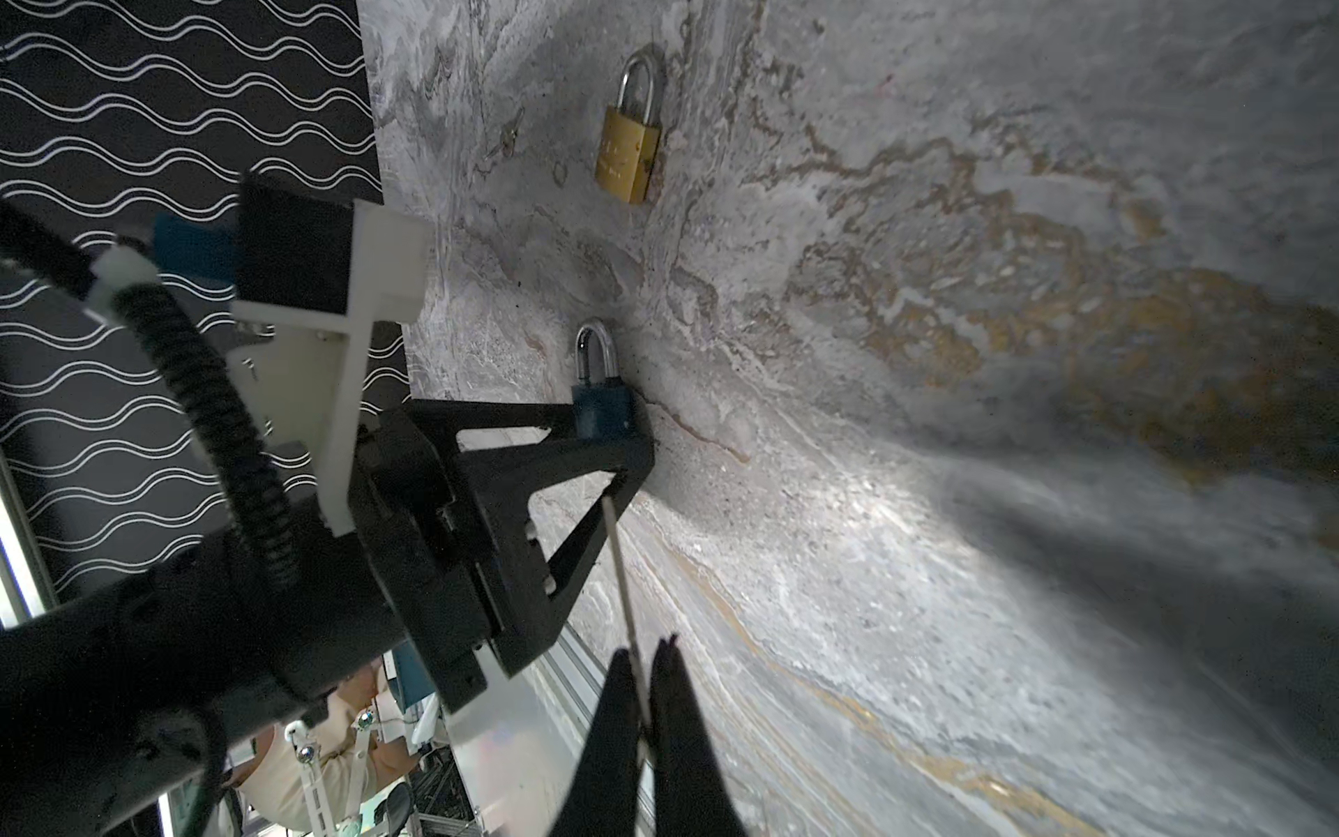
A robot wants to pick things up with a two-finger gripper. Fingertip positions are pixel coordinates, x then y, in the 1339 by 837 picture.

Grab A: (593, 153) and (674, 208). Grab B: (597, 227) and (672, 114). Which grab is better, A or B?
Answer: A

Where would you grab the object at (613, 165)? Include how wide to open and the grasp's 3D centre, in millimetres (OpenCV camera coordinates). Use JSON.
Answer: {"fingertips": [[593, 104], [695, 167]], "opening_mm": 67, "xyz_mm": [-3, -91, 166]}

